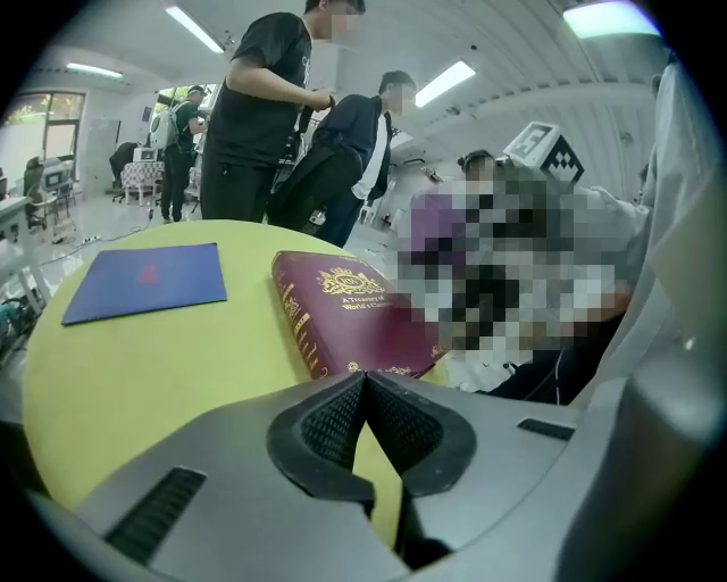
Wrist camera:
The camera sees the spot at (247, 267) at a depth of 24.9 centimetres.
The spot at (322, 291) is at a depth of 19.3 centimetres.
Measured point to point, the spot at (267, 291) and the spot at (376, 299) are 15.3 centimetres apart.
